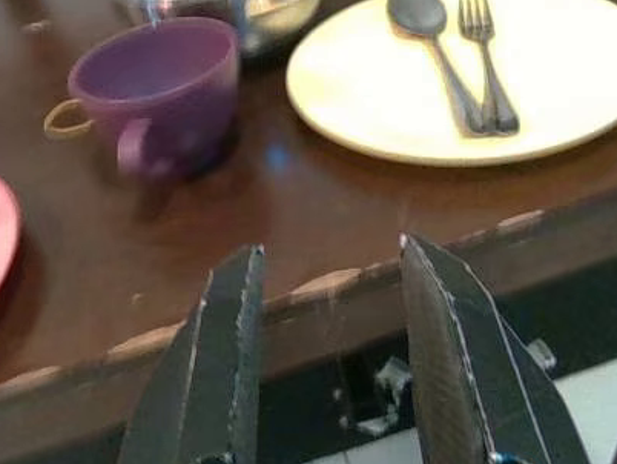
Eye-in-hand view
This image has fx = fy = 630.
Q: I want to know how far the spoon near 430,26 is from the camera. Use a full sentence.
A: Seen from the camera, the spoon near 430,26 lies at a depth of 42.4 centimeters.
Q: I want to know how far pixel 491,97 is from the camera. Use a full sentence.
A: Seen from the camera, pixel 491,97 lies at a depth of 36.0 centimeters.
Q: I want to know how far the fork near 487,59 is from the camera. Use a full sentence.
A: Seen from the camera, the fork near 487,59 lies at a depth of 39.2 centimeters.
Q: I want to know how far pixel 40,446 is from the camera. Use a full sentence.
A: Seen from the camera, pixel 40,446 lies at a depth of 30.2 centimeters.
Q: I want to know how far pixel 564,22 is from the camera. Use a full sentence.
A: Seen from the camera, pixel 564,22 lies at a depth of 40.8 centimeters.
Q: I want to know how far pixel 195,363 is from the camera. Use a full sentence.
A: Seen from the camera, pixel 195,363 lies at a depth of 7.8 centimeters.
